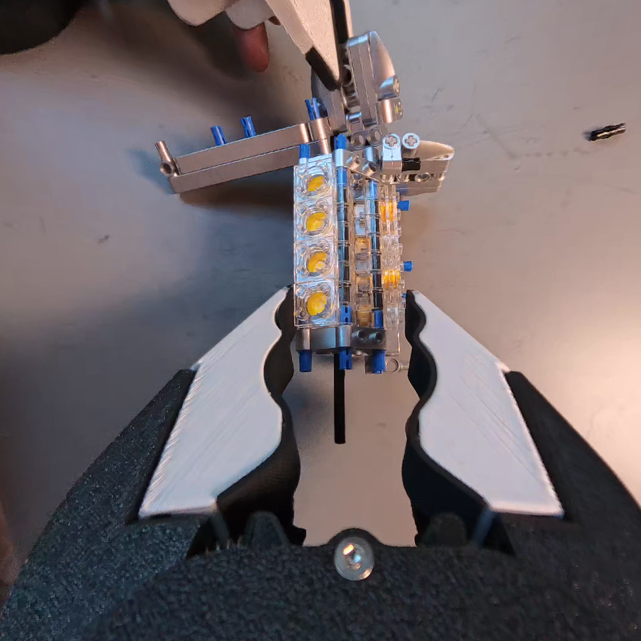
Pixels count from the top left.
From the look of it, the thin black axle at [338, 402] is 15.5 cm from the camera.
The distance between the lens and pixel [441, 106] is 19.0 cm.
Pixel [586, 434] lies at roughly 16.5 cm from the camera.
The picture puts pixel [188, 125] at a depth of 20.3 cm.
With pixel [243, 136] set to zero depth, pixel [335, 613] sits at -15.4 cm.
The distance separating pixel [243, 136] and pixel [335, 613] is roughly 21.0 cm.
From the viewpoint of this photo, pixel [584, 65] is 18.3 cm away.
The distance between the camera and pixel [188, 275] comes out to 19.5 cm.
